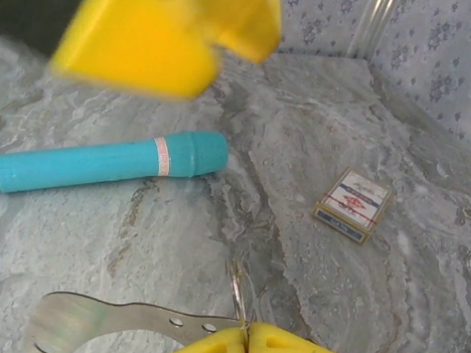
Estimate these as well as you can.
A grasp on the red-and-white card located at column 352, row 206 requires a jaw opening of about 5.6 centimeters.
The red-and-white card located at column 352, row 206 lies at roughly 38.8 centimeters from the camera.
